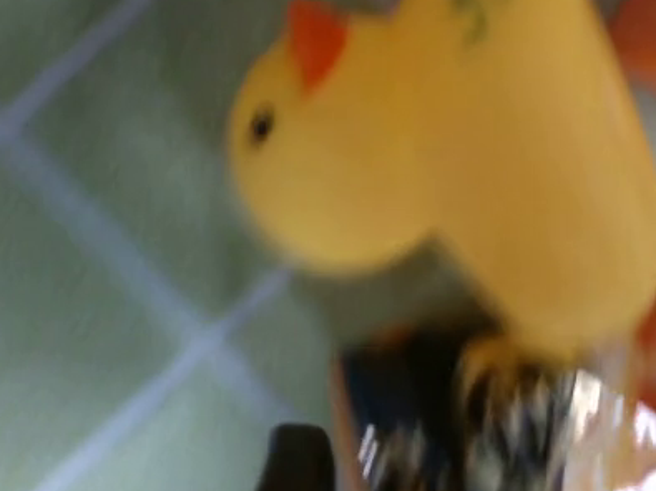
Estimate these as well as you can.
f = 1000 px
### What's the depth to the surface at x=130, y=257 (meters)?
about 0.139 m

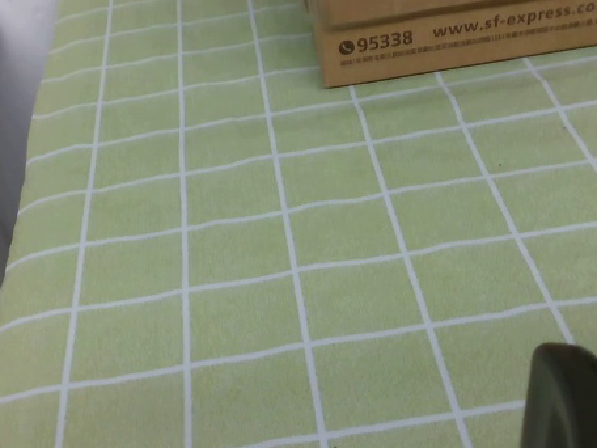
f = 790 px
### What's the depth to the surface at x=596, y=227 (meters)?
about 0.349 m

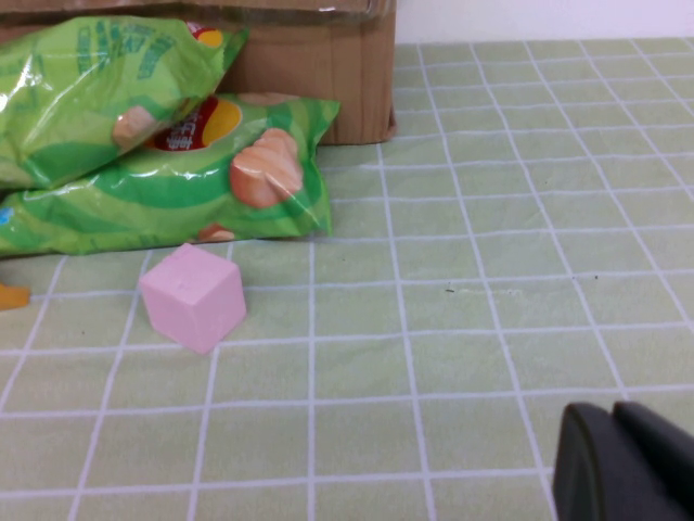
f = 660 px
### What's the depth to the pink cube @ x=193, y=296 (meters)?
about 0.308 m

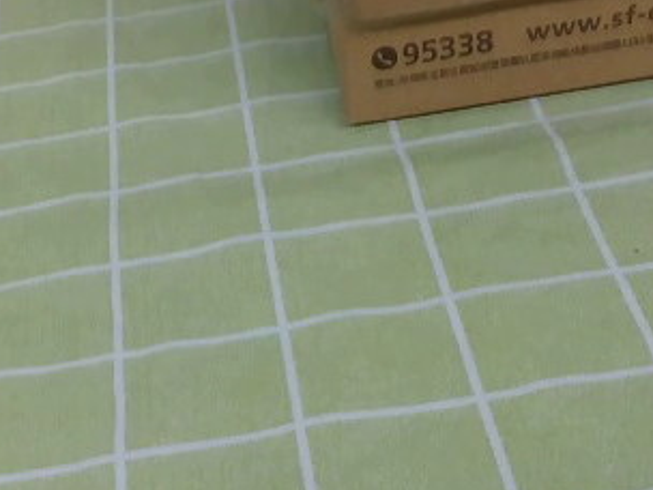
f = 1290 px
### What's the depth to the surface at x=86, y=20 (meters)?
about 0.537 m

